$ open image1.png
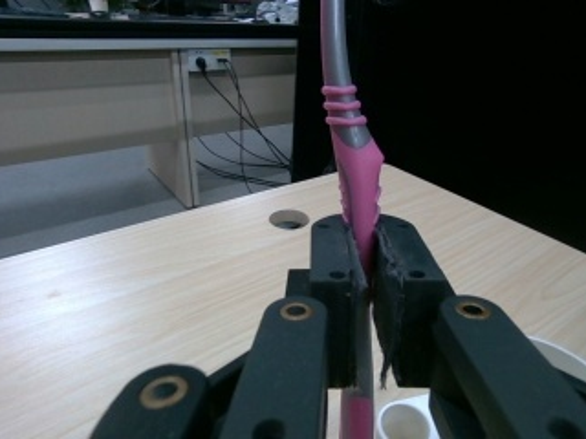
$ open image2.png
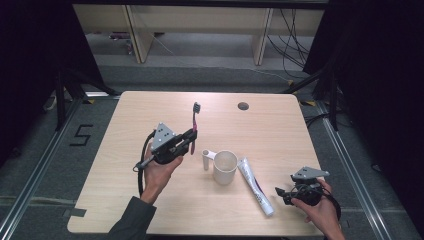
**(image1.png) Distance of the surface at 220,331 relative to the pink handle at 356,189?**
About 271 mm, straight-line.

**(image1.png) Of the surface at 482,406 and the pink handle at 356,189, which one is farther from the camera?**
The pink handle at 356,189 lies farther out.

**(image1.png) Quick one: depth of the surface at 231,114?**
Around 1809 mm.

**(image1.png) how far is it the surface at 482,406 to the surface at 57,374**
318 mm

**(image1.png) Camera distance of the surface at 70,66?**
About 1385 mm from the camera.

